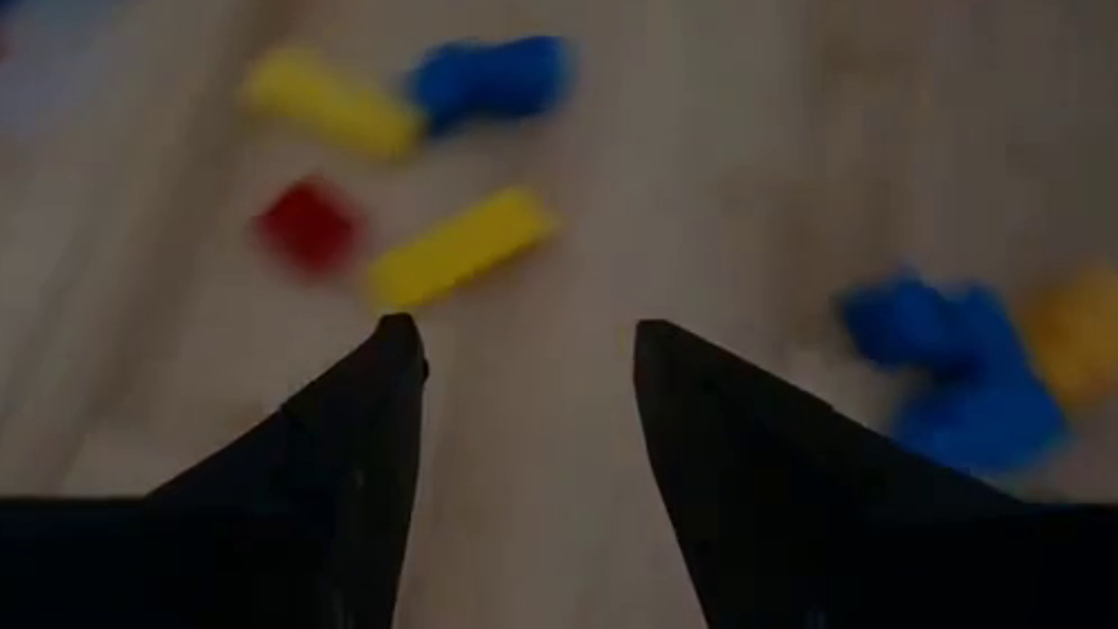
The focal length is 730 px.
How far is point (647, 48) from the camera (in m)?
0.35
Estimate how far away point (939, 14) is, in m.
0.37
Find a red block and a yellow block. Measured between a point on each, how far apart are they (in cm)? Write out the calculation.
Red block: pixel (310, 223), depth ≈ 28.7 cm
Yellow block: pixel (508, 223), depth ≈ 30.2 cm
Gap in the image plane ≈ 7.9 cm
Depth gap = 30.2 − 28.7 = 1.5 cm
Straight-line distance = √(gap in the image plane² + depth gap²) = √(7.9² + 1.5²) = 8.0 cm
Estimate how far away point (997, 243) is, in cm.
33.8
